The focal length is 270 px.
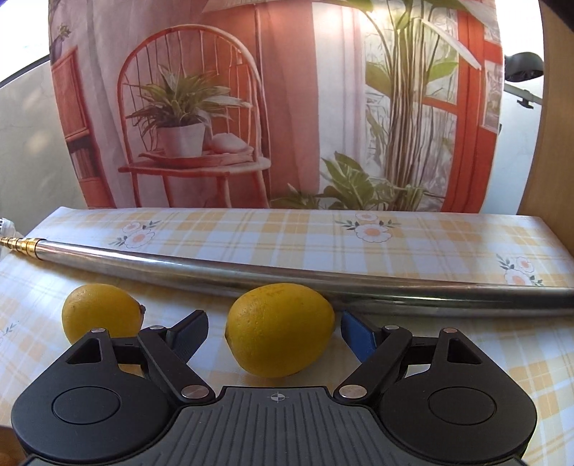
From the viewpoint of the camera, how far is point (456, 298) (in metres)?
0.16

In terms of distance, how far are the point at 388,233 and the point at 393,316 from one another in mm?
119

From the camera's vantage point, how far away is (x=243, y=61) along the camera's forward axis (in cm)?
44.0

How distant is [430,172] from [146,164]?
0.70m

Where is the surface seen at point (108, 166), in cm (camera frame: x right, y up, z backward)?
(-51.4, 26.0, -68.0)

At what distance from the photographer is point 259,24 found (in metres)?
0.38

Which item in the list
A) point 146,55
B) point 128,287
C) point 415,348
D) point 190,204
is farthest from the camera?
point 190,204

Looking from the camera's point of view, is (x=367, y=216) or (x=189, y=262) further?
(x=367, y=216)

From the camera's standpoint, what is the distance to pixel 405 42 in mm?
333

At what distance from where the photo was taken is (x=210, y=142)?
1.890 ft

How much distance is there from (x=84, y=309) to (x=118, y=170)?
706 millimetres

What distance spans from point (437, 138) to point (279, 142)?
0.33m

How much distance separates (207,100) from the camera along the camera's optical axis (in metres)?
0.51

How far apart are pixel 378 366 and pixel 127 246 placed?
0.30m

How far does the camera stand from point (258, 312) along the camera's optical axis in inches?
5.33

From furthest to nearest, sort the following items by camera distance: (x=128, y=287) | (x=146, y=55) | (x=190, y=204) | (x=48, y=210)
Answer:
(x=48, y=210) → (x=190, y=204) → (x=146, y=55) → (x=128, y=287)

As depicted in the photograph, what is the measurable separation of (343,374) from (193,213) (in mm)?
270

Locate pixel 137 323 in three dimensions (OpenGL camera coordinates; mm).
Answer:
(-97, -51, -166)

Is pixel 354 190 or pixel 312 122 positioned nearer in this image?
pixel 312 122

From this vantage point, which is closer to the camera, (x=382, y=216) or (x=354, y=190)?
(x=382, y=216)

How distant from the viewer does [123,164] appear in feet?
2.19

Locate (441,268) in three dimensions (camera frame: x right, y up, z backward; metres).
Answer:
(0.153, -0.017, -0.215)

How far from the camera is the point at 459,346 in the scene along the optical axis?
75 mm
